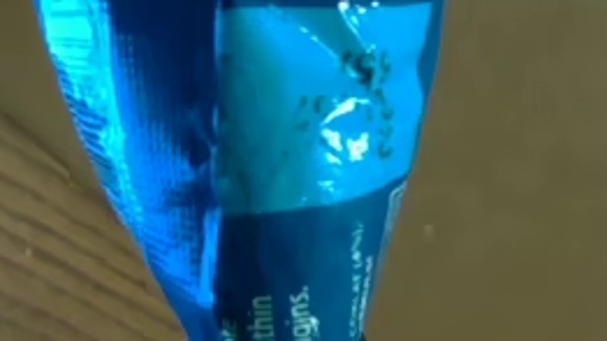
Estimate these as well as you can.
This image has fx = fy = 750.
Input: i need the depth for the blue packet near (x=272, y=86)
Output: ~6.1 centimeters
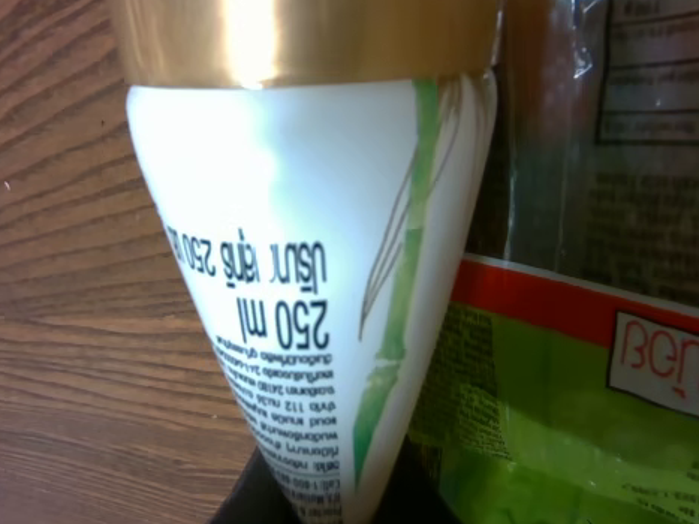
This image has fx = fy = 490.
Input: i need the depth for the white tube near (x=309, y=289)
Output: ~5.7 centimeters
